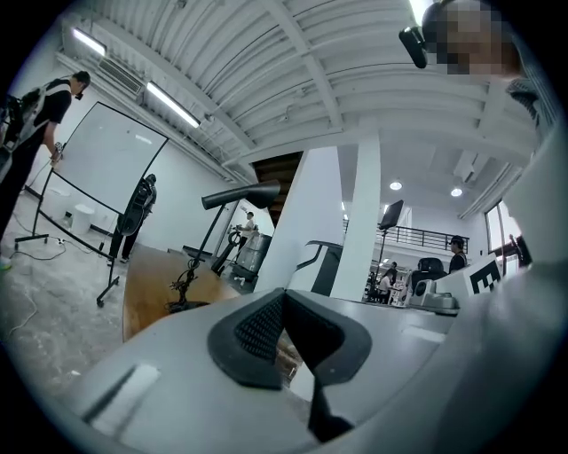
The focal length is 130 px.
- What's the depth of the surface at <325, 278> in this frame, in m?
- approx. 1.331 metres
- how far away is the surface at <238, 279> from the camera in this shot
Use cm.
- approx. 200.0 centimetres
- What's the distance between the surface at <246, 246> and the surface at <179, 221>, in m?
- approx. 1.932 metres
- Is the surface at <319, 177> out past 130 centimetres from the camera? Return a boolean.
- true
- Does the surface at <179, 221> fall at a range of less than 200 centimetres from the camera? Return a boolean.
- false
